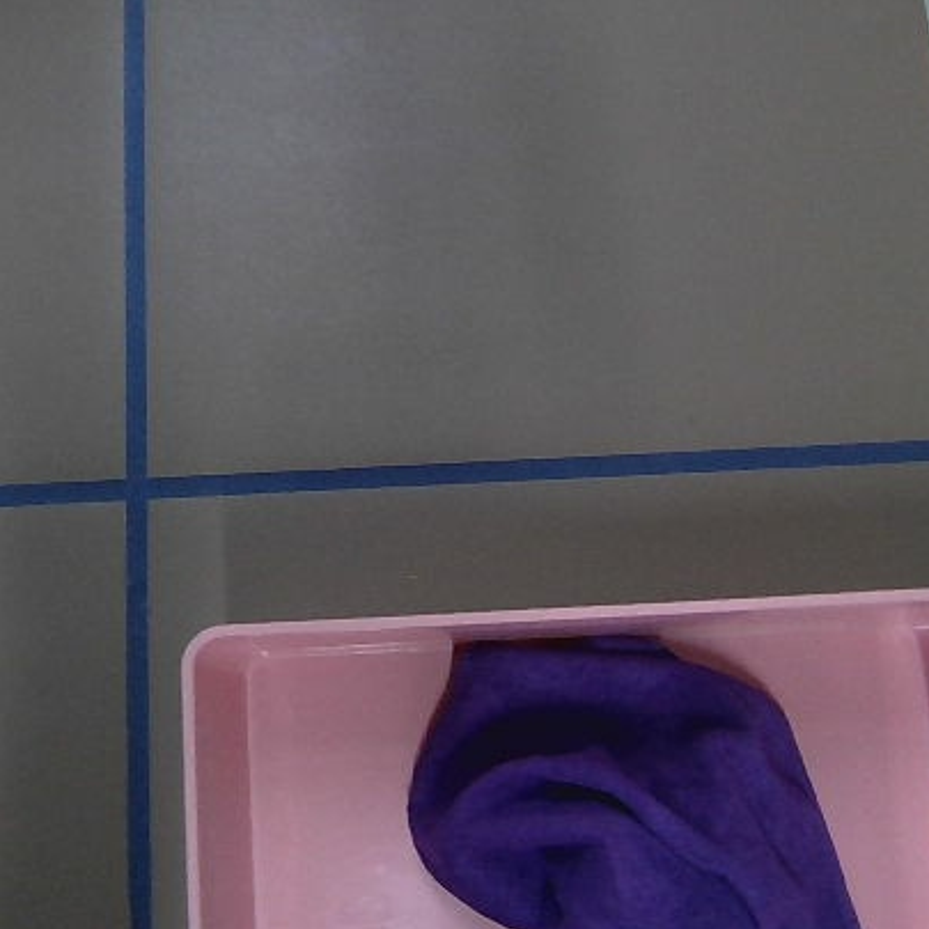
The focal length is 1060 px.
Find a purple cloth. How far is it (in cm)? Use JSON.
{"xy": [615, 801], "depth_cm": 41.6}
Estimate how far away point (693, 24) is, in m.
0.537
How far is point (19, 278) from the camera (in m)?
0.517
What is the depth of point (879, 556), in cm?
48.5
